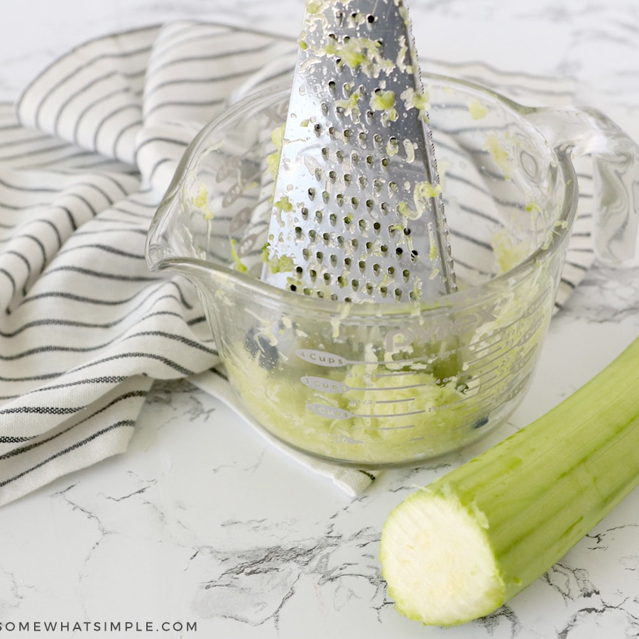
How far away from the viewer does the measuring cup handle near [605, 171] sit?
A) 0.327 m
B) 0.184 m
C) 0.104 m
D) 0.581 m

D)

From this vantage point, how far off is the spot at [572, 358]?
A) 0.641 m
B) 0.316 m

A)

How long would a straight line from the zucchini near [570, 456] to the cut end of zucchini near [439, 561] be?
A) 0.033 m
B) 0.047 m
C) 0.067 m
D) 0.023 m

C)

